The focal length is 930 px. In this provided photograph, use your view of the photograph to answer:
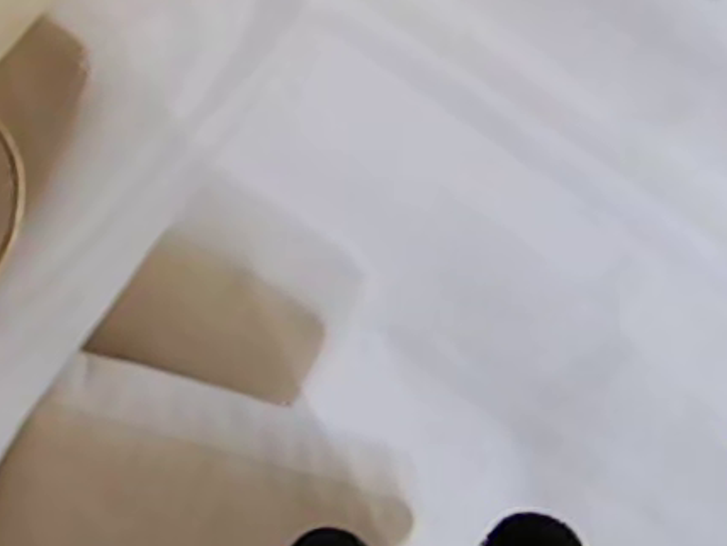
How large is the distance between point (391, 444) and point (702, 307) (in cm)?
28.2

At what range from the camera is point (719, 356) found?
2.348 ft

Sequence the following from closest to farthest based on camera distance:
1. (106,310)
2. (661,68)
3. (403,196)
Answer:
(106,310) → (403,196) → (661,68)

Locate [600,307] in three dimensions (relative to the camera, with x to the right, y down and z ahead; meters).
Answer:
(0.173, 0.026, 0.695)

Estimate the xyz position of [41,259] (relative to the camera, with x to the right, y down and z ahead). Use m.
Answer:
(-0.199, -0.008, 0.565)

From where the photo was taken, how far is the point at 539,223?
2.301 feet

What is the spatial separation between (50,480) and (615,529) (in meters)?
0.378

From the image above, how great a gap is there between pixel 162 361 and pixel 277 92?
8.45 inches

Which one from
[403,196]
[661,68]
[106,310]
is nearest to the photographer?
[106,310]

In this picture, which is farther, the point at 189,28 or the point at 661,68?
the point at 661,68

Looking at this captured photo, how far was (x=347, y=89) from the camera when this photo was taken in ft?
2.246

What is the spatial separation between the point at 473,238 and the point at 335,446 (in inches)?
7.40

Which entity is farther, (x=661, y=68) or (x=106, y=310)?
(x=661, y=68)

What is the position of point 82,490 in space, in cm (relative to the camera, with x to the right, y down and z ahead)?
(-16.4, 12.7, 52.7)

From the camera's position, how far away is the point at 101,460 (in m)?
0.537

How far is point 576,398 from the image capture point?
0.665 meters

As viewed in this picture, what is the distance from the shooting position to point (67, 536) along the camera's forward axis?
1.692 ft

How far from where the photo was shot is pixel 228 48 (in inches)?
26.11

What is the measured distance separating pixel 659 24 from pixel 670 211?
0.173 m

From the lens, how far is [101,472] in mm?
535

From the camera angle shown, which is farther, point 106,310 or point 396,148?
point 396,148

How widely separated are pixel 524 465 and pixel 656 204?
24.4 centimetres

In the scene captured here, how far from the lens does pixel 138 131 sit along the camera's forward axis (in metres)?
0.618
